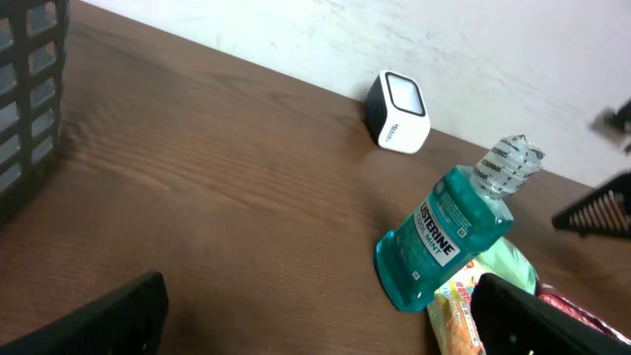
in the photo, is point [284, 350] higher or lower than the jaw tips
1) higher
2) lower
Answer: 2)
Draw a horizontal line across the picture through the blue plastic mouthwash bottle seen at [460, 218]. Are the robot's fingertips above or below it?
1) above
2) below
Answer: 2)
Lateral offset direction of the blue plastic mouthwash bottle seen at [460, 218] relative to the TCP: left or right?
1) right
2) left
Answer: 1)
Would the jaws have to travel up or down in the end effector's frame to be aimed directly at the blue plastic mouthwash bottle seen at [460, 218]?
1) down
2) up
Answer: 1)
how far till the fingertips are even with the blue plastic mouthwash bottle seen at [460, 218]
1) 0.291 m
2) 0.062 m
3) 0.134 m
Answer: 3)
